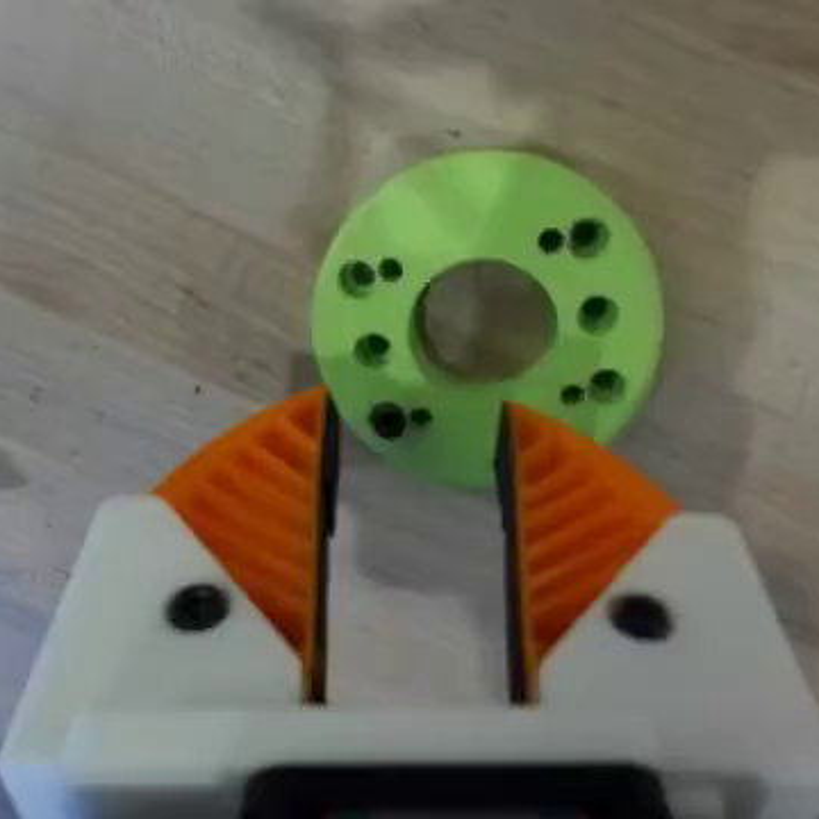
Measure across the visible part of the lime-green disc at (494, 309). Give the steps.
Actual span ≈ 8.9 cm
Edges: (320, 374), (648, 252)
Span in the image = √((648 - 320)² + (374 - 252)²) = 350 px
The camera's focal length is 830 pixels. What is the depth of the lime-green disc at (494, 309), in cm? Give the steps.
Depth = focal length · actual span / span in the image = 830 · 8.9 / 350 = 21.1 cm
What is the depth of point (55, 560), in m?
0.269
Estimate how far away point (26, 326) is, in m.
0.248
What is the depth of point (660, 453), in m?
0.238
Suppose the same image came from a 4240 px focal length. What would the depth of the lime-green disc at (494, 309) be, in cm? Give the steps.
Depth = focal length · actual span / span in the image = 4240 · 8.9 / 350 = 107.8 cm
